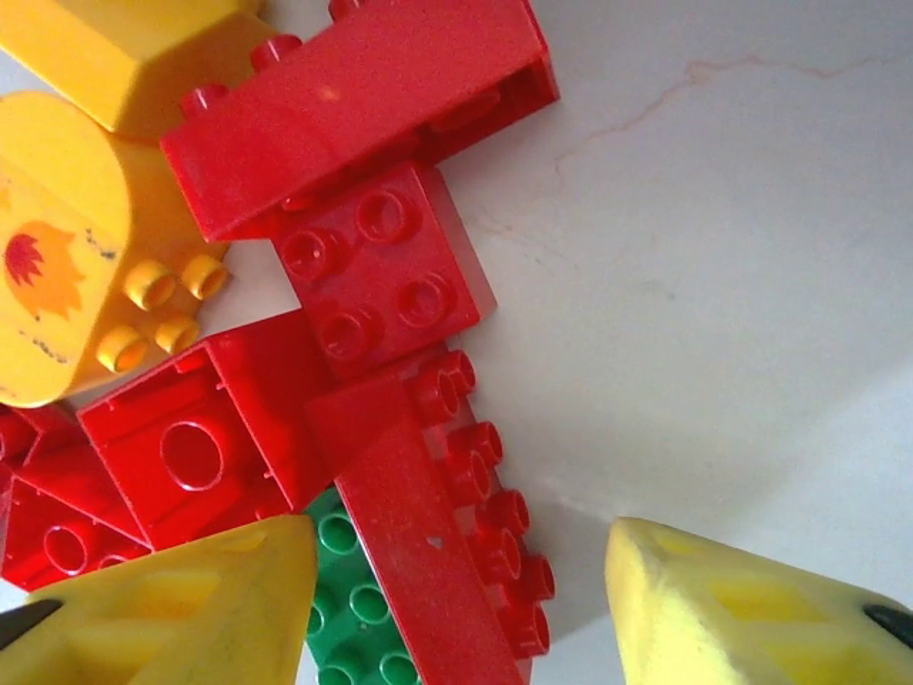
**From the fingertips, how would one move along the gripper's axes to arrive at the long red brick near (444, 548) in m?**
left 0.003, down 0.003, forward 0.002

